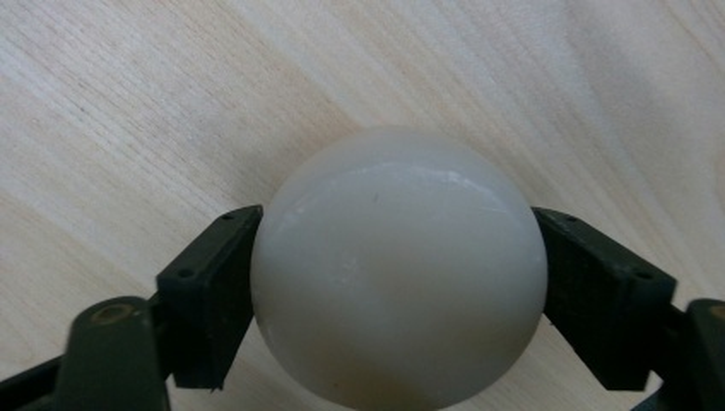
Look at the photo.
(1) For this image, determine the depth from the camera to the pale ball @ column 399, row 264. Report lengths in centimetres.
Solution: About 7.2 centimetres from the camera.
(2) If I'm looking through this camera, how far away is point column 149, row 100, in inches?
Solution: It's about 3.9 inches away.
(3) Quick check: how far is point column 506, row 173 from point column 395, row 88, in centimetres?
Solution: Estimated: 4.1 centimetres.
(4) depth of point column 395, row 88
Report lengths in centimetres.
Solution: It's 10.0 centimetres away.
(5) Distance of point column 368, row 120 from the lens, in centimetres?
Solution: Approximately 10.3 centimetres.
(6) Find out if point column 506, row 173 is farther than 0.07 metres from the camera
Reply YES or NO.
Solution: YES.
